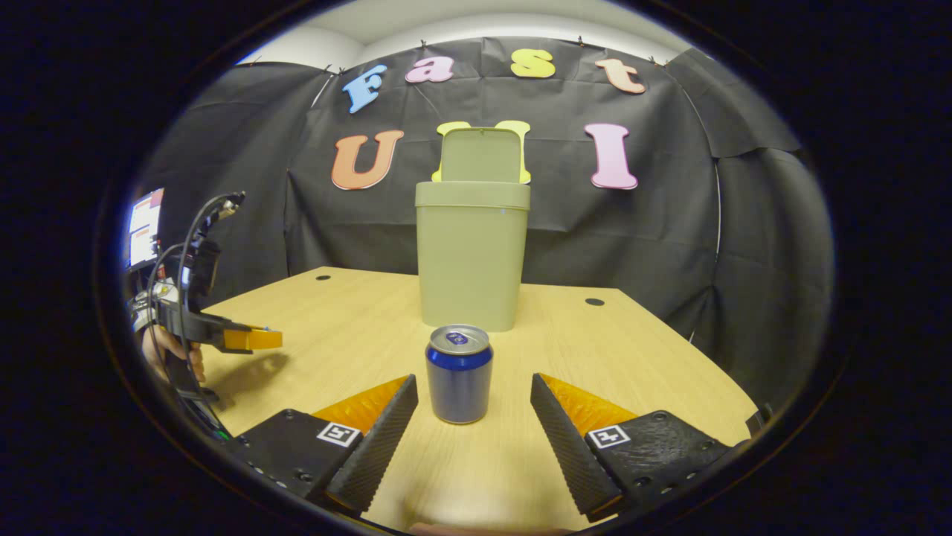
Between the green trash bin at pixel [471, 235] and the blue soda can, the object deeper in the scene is the green trash bin.
